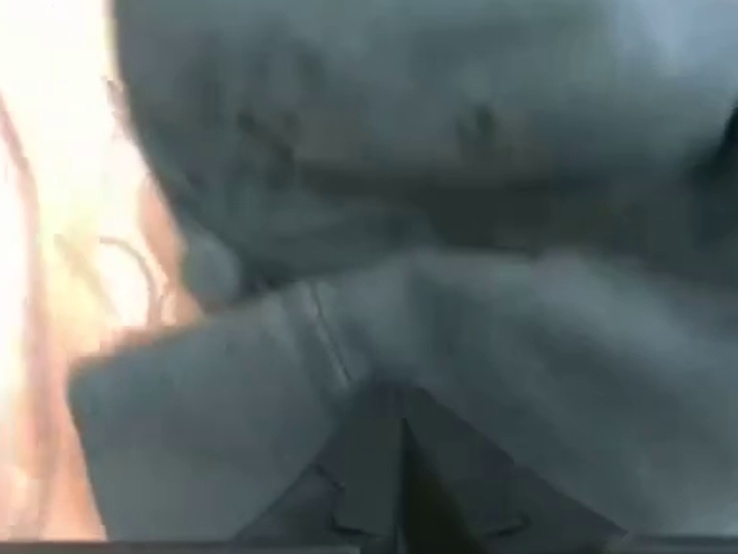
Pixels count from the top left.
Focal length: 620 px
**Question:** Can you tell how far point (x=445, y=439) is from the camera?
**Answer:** 8.2 centimeters

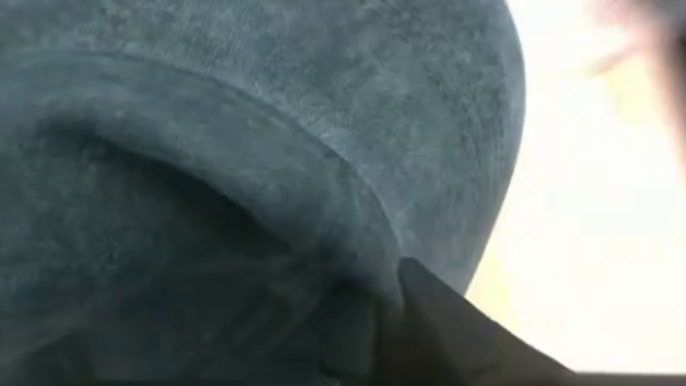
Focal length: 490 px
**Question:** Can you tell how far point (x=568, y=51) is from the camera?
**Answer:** 29.0 centimeters

